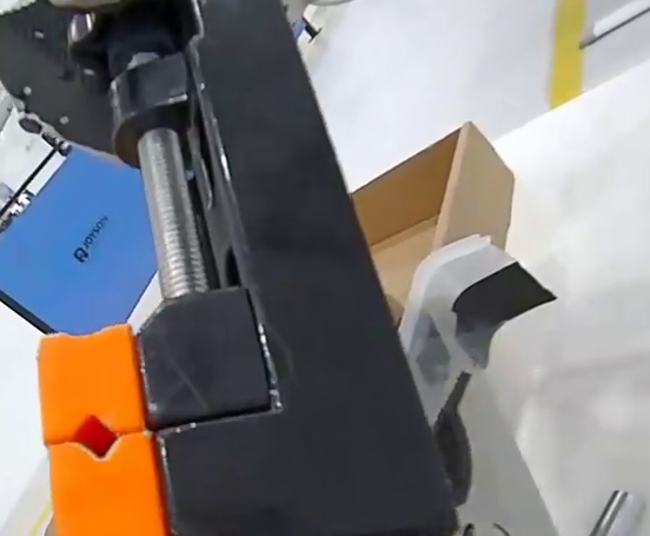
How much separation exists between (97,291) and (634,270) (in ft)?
10.473

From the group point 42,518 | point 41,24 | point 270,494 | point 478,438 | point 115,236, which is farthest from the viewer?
point 115,236

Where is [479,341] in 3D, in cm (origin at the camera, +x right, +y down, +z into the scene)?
(8.7, 4.3, 35.8)

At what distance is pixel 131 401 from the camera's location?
2.90 inches

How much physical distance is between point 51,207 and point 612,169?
3189 millimetres

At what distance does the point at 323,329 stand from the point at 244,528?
0.029 m

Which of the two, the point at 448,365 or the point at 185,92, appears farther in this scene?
the point at 448,365

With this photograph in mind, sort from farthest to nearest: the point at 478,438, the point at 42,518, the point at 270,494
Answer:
the point at 42,518 > the point at 478,438 > the point at 270,494

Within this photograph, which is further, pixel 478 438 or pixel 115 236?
pixel 115 236

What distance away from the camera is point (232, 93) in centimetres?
10.0

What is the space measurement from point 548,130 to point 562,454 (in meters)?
0.330

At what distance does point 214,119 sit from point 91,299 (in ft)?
10.968

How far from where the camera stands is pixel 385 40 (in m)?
3.778

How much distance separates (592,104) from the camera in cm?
54.9

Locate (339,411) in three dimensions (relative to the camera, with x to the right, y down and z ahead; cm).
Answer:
(0.2, 1.9, 7.8)

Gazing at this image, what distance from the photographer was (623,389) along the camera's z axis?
0.329 meters

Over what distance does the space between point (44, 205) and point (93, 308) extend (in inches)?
26.25

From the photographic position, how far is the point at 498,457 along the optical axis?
0.347 ft

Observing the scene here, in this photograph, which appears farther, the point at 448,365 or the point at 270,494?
the point at 448,365

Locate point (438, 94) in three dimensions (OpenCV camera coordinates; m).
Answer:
(0.437, -0.691, 2.600)

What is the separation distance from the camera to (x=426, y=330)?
0.330 m

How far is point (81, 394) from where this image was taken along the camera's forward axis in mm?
73

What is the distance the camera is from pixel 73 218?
10.536 feet
